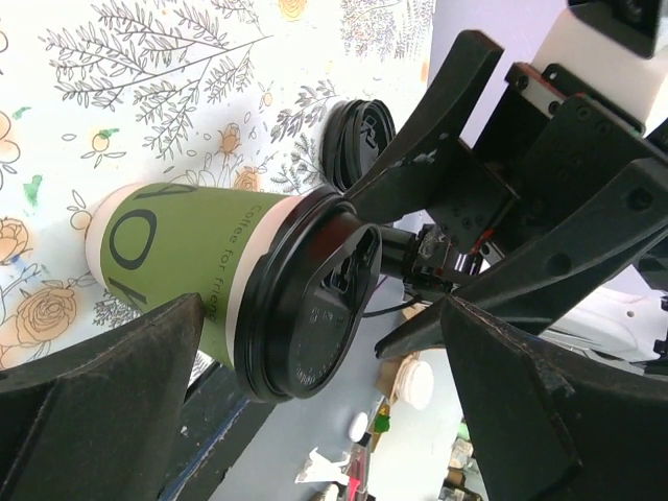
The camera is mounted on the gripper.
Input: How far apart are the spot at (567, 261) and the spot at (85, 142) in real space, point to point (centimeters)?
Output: 20.4
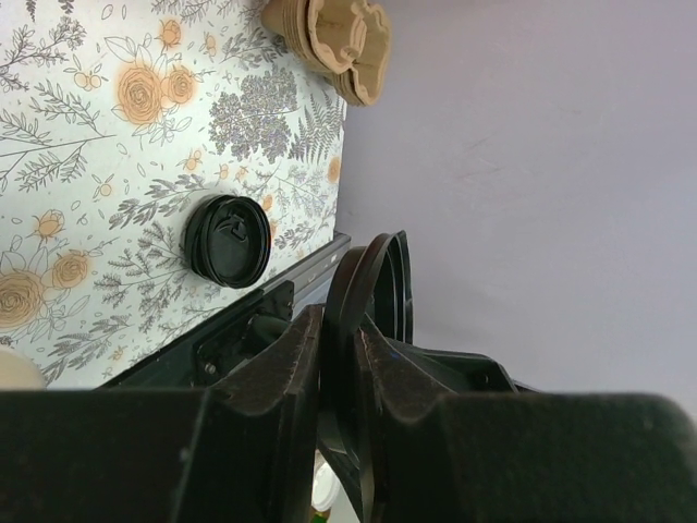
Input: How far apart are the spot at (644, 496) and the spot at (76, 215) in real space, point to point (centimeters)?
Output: 34.9
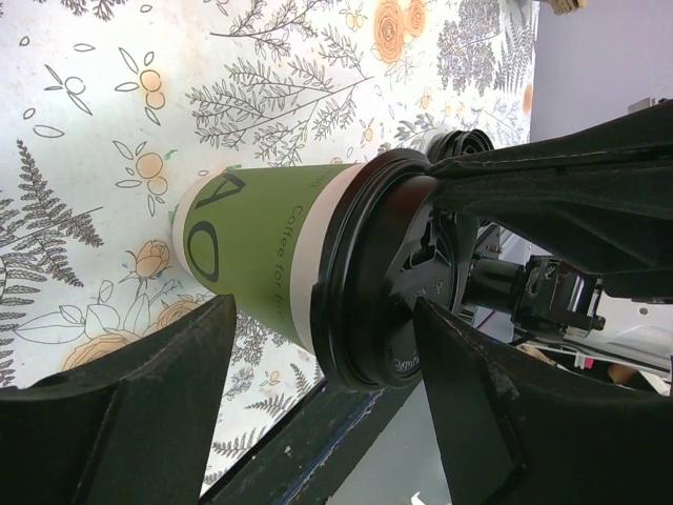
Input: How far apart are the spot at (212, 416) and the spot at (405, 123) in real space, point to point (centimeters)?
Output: 29.3
